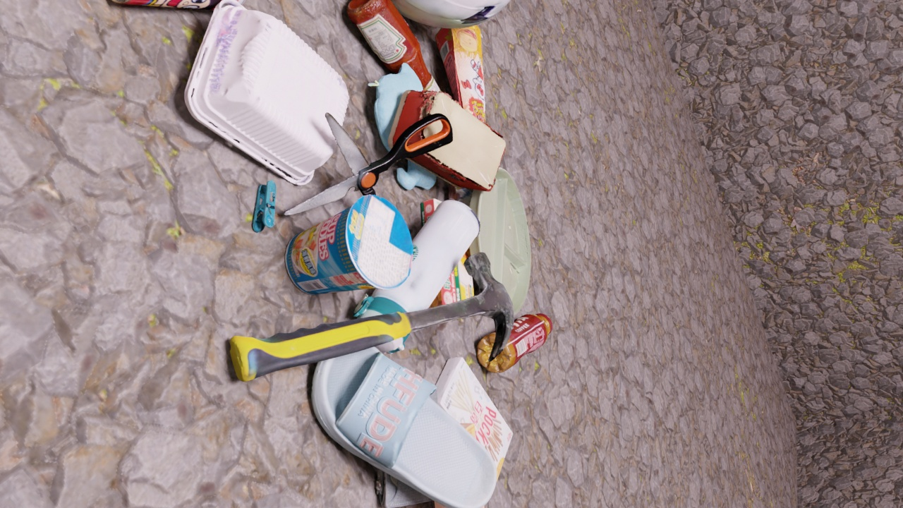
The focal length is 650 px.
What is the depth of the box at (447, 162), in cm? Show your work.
Edges: (397, 107), (498, 170)
Real size ≈ 15.8 cm
Apparent size = √((498 - 397)² + (170 - 107)²) = 119 px
Depth = focal length × real size / apparent size = 650 × 15.8 / 119 = 86.3 cm
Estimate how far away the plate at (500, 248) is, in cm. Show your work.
Edges: (512, 177), (514, 311)
Real size ≈ 20.9 cm
Apparent size = √((514 - 512)² + (311 - 177)²) = 134 px
Depth = focal length × real size / apparent size = 650 × 20.9 / 134 = 101.4 cm
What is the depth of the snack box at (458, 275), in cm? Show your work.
Edges: (437, 198), (450, 303)
Real size ≈ 14.8 cm
Apparent size = √((450 - 437)² + (303 - 198)²) = 106 px
Depth = focal length × real size / apparent size = 650 × 14.8 / 106 = 90.8 cm
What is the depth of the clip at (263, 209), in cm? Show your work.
Edges: (267, 181), (262, 230)
Real size ≈ 5.1 cm
Apparent size = √((267 - 262)² + (230 - 181)²) = 49 px
Depth = focal length × real size / apparent size = 650 × 5.1 / 49 = 67.7 cm
